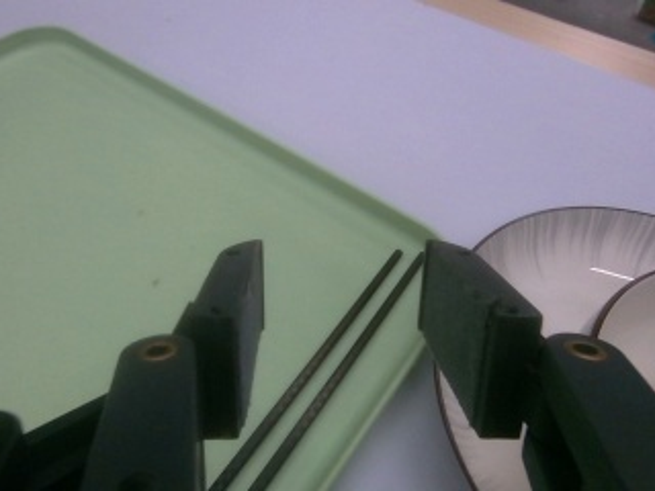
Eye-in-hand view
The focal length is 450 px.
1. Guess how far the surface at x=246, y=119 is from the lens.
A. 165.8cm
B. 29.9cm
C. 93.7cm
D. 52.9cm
B
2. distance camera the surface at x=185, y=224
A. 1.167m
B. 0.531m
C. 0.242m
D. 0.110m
C
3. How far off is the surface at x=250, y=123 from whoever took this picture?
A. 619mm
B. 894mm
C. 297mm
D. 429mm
C
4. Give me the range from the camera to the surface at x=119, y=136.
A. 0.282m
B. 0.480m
A
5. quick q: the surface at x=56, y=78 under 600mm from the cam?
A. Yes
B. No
A
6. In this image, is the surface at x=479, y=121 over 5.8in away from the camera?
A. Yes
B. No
A
